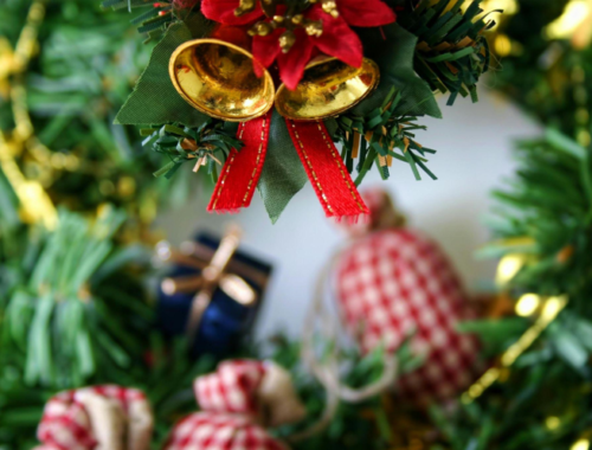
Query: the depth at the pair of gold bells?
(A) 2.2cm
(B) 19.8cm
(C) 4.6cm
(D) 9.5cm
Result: B
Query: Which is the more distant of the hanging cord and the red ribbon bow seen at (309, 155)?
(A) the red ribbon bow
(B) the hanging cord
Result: B
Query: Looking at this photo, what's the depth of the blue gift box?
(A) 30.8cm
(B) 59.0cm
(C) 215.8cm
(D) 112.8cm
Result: A
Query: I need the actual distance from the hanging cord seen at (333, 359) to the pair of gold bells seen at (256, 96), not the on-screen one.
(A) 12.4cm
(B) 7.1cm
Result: A
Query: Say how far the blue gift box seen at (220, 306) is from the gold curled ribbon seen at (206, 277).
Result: 1.3cm.
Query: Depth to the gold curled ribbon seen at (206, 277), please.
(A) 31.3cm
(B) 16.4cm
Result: A
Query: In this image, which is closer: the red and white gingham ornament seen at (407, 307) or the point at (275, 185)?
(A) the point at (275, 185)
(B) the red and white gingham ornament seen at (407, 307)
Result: A
